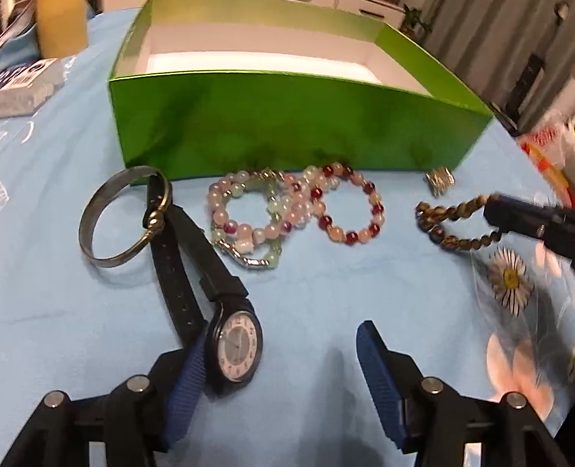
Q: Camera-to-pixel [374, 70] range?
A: It's roughly 33.4 centimeters from the lens.
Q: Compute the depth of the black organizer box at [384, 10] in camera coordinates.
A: This photo doesn't show any black organizer box.
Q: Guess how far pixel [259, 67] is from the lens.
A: I'd say 28.0 centimeters.
